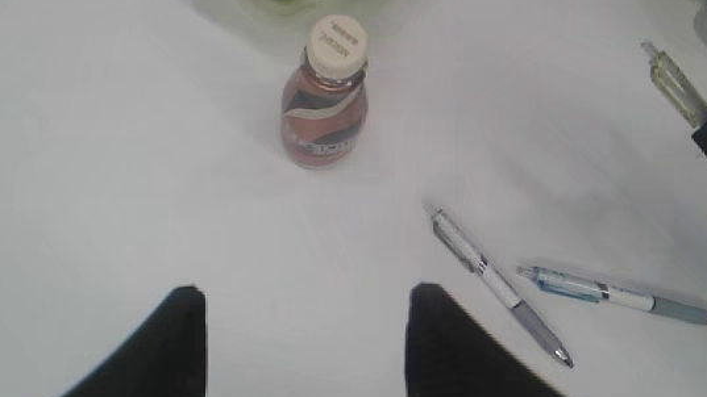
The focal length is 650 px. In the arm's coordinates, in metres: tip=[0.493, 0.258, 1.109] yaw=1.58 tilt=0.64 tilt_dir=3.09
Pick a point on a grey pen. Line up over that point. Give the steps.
Grey pen: pixel (445, 229)
Spot straight below the gripper: (277, 339)
Gap right in the image: about 0.121 m
Gap up in the image: about 0.078 m
Image right, in the arm's axes = (cos(yaw), sin(yaw)) = (cos(1.58), sin(1.58)) = (-0.009, 1.000)
Image up, in the arm's axes = (-sin(yaw), cos(yaw)) = (-1.000, -0.009)
Move = gap right * image right + gap up * image up = 0.121 * (-0.009, 1.000) + 0.078 * (-1.000, -0.009) = (-0.079, 0.120) m
New position = tip + move = (0.493, 0.258) + (-0.079, 0.120) = (0.414, 0.378) m
Distance to move = sqrt((-0.079)^2 + 0.120^2) = 0.144 m
Lined up before moving (within 0.02 m)? 0.144 >= 0.02, so no
